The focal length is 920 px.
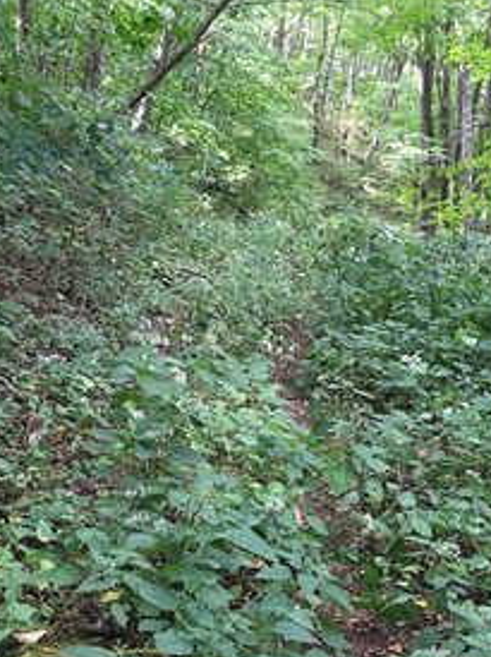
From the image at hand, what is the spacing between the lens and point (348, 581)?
4.17m

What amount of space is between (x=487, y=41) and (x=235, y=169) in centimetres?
556

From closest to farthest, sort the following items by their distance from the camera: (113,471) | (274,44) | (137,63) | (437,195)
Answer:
(113,471) < (137,63) < (437,195) < (274,44)

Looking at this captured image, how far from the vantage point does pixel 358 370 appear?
279 inches

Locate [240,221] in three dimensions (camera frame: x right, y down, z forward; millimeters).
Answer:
(-59, -1594, 14097)

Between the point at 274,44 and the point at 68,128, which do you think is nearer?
the point at 68,128

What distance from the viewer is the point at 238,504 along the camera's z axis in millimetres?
3410

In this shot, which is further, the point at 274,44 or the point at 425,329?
the point at 274,44

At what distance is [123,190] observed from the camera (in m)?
9.21

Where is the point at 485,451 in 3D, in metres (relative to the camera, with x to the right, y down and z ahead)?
(1.39, 0.72, 5.21)

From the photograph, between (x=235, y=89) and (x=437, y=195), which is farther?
(x=437, y=195)

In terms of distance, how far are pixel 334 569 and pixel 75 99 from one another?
6462 mm

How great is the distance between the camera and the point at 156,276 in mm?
8159

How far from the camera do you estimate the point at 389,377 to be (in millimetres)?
6593

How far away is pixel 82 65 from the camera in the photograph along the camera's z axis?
37.1 ft

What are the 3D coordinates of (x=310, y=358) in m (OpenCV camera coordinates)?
(0.55, 0.26, 7.70)

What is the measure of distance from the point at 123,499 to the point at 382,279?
6.38 meters

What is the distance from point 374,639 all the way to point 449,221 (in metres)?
14.7

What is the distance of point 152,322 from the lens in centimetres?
693

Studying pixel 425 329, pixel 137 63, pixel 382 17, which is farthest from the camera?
pixel 382 17

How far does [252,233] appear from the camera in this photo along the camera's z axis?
12.1 meters

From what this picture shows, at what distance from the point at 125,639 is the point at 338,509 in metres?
2.07

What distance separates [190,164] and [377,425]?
33.8 ft
